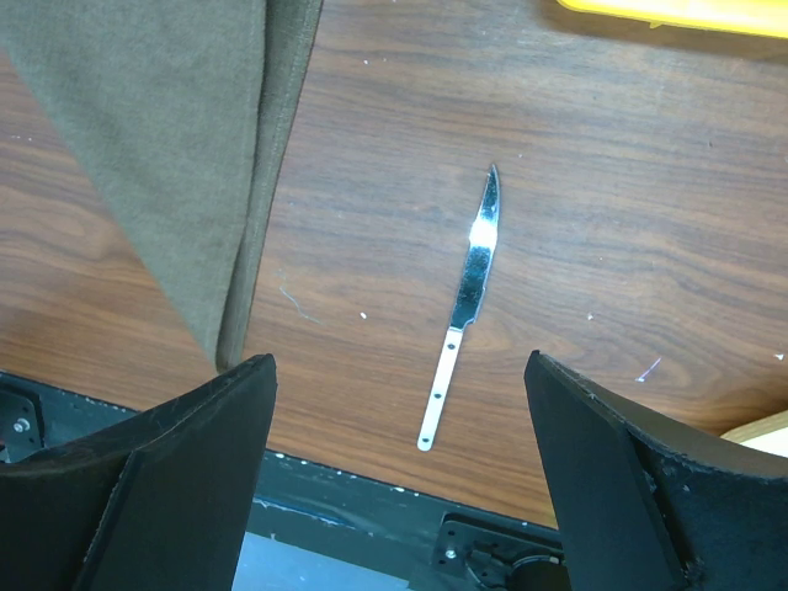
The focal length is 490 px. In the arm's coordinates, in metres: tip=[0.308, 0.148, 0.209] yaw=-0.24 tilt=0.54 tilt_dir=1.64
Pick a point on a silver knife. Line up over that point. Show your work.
Silver knife: at (483, 237)
Where the gripper would land: (454, 225)
Error right in the picture ≈ 0.019 m
Error up in the picture ≈ -0.007 m
Picture right, in the arm's axes = (cos(yaw), sin(yaw)) = (cos(-0.24), sin(-0.24)) = (0.971, -0.238)
Picture up, in the arm's axes = (-sin(yaw), cos(yaw)) = (0.238, 0.971)
Move = error right × picture right + error up × picture up = 0.019 × (0.971, -0.238) + (-0.007) × (0.238, 0.971) = (0.017, -0.011) m
Target = tip + move = (0.308, 0.148) + (0.017, -0.011) = (0.325, 0.137) m
Distance to move = √(0.017² + (-0.011)²) = 0.02025 m
Lined up before moving (within 0.02 m)? 0.02025 ≥ 0.02, so no
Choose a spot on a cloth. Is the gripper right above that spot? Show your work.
Cloth: at (170, 95)
Where the gripper would land: (454, 225)
Error right in the picture ≈ -0.199 m
Error up in the picture ≈ 0.085 m
Picture right, in the arm's axes = (cos(yaw), sin(yaw)) = (cos(-0.24), sin(-0.24)) = (0.971, -0.238)
Picture up, in the arm's axes = (-sin(yaw), cos(yaw)) = (0.238, 0.971)
Move = error right × picture right + error up × picture up = -0.199 × (0.971, -0.238) + 0.085 × (0.238, 0.971) = (-0.173, 0.130) m
Target = tip + move = (0.308, 0.148) + (-0.173, 0.130) = (0.135, 0.278) m
Distance to move = √((-0.173)² + 0.130²) = 0.216 m
Lined up (within 0.02 m)? 0.216 ≥ 0.02, so no
